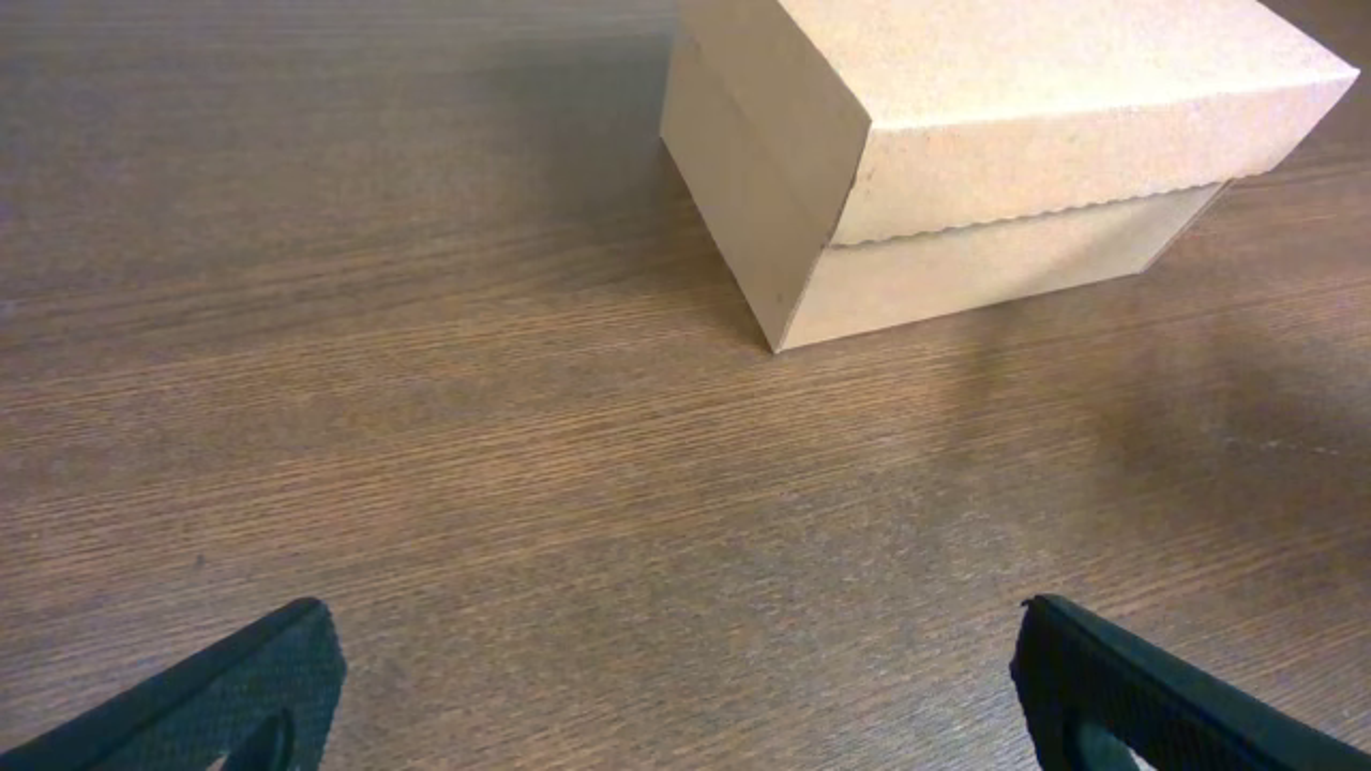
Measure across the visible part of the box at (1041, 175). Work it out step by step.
Physical span ≈ 21.3 cm
Edges: (684, 175), (1241, 175)
Span in the image = 1241 - 684 = 557 px
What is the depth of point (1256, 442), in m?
0.27
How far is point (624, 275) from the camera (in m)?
0.27
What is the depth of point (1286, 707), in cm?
21.3
